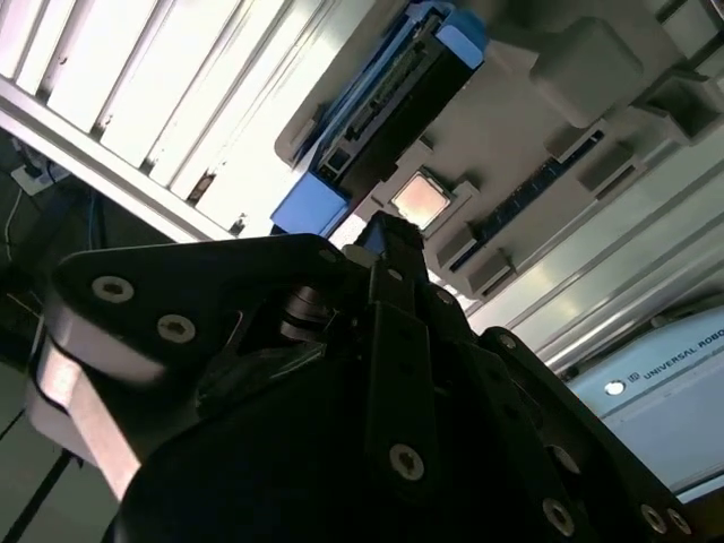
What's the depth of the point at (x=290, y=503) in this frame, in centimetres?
Somewhere near 5.9 cm.
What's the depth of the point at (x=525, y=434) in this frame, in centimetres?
Somewhere near 7.9 cm.
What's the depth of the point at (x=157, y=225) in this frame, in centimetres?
Somewhere near 35.8 cm.
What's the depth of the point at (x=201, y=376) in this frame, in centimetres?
Somewhere near 7.4 cm.
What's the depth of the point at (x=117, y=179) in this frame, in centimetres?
Somewhere near 34.2 cm.
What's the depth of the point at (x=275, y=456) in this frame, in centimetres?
Somewhere near 6.4 cm.
